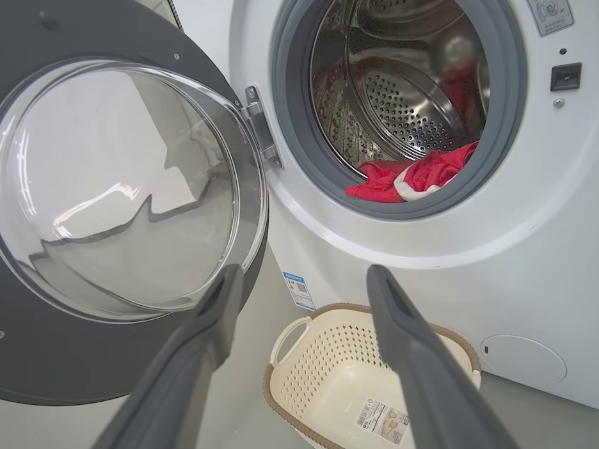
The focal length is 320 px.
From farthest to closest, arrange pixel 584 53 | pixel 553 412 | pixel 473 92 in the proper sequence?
pixel 473 92
pixel 553 412
pixel 584 53

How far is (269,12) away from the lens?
0.382 meters

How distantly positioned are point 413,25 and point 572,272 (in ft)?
1.461

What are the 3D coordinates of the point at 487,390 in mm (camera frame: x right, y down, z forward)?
(281, 248, 457)

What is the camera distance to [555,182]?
290 millimetres

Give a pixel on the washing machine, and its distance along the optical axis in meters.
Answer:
[589, 216], 0.274 meters

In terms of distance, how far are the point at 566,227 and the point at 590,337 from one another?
0.142m

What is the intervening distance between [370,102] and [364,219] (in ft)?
0.902

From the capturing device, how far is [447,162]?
1.307ft

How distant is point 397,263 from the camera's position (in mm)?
468

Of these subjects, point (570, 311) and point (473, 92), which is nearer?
point (570, 311)

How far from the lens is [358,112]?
62.4cm

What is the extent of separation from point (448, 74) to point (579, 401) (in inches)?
21.03

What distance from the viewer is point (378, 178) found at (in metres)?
0.464

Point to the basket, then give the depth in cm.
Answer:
(295,384), 50.4 cm

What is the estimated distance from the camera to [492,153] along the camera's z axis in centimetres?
31.4

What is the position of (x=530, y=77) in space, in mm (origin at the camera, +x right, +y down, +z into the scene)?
(201, -128, 263)

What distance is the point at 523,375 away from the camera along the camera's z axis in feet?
1.385

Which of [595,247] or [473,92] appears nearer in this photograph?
[595,247]
